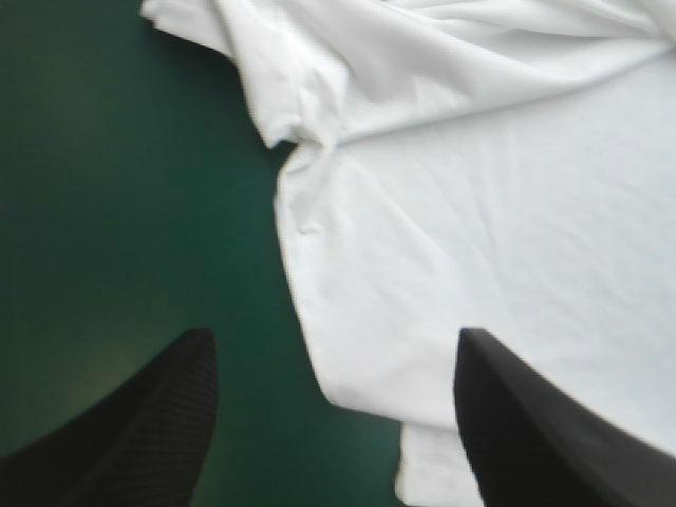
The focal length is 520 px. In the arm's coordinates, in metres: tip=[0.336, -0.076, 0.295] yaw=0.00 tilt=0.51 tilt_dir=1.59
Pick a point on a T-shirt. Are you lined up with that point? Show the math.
T-shirt: pixel (477, 179)
Going straight down, the gripper lands at: (340, 325)
Gap right in the image ≈ 0.094 m
Gap up in the image ≈ 0.093 m
Image right, in the arm's axes = (cos(yaw), sin(yaw)) = (cos(0.00), sin(0.00)) = (1.000, 0.000)
Image up, in the arm's axes = (-sin(yaw), cos(yaw)) = (0.000, 1.000)
Move = gap right * image right + gap up * image up = 0.094 * (1.000, 0.000) + 0.093 * (0.000, 1.000) = (0.094, 0.093) m
New position = tip + move = (0.336, -0.076) + (0.094, 0.093) = (0.430, 0.017) m
Distance to move = sqrt(0.094^2 + 0.093^2) = 0.132 m
Lined up (within 0.02 m)? 0.132 >= 0.02, so no
